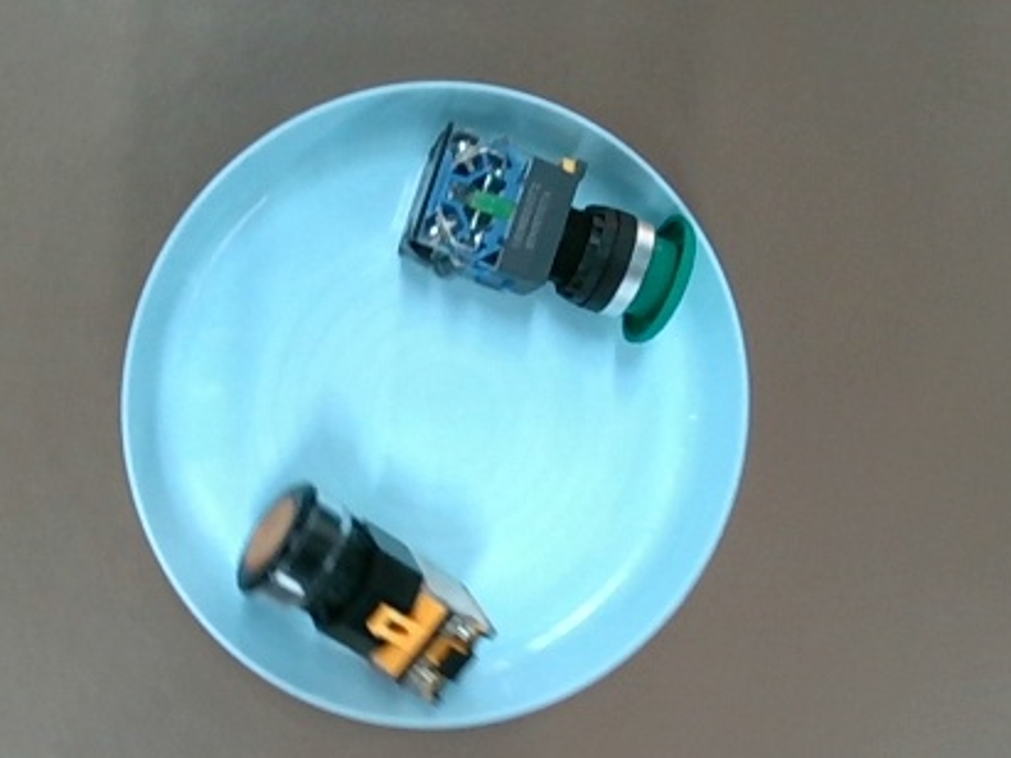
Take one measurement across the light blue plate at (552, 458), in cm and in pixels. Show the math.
Physical span ≈ 18.3 cm
Edges: (124, 406), (746, 406)
Apparent span = 746 - 124 = 622 px
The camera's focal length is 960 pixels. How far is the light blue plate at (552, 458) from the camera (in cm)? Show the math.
Depth = focal length · physical span / apparent span = 960 · 18.3 / 622 = 28.2 cm
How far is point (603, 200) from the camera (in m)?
0.279
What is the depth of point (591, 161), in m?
0.273
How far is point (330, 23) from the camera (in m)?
0.267
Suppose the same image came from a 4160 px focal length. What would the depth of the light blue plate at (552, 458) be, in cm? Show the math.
Depth = focal length · physical span / apparent span = 4160 · 18.3 / 622 = 122.4 cm
